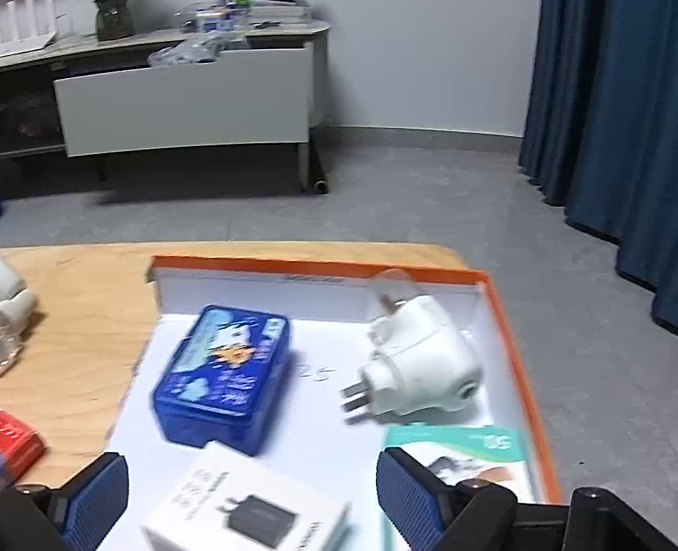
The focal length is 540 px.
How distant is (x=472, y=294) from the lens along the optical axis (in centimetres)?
36.1

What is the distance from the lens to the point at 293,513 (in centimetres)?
21.9

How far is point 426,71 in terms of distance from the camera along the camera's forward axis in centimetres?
166.0

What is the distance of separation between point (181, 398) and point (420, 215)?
3.945 feet

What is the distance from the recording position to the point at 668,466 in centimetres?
74.6

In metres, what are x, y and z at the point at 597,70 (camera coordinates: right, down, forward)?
(0.705, -0.554, 1.254)

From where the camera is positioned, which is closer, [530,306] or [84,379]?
[84,379]

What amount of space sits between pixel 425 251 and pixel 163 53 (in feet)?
3.262

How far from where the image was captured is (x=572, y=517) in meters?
0.079

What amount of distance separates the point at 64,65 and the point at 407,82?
1.041m

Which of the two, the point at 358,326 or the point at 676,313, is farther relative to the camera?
the point at 676,313

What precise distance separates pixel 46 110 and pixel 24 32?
1.163 ft

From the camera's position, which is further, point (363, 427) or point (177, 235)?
point (177, 235)

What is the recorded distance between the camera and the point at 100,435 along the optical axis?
28.0 cm

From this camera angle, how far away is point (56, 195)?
1.428m

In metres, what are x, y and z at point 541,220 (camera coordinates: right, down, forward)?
(0.578, -0.162, 1.453)

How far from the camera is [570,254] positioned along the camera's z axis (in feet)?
4.289

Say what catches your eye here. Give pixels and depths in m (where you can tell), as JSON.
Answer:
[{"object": "teal box", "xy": [466, 446], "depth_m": 0.250}, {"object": "blue tin", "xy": [224, 385], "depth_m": 0.275}, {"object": "TV console", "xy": [177, 99], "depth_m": 1.181}, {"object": "white charger box", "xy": [249, 526], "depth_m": 0.212}, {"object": "wooden table", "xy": [76, 330], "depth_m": 0.359}, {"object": "orange-rimmed white tray", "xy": [327, 384]}]
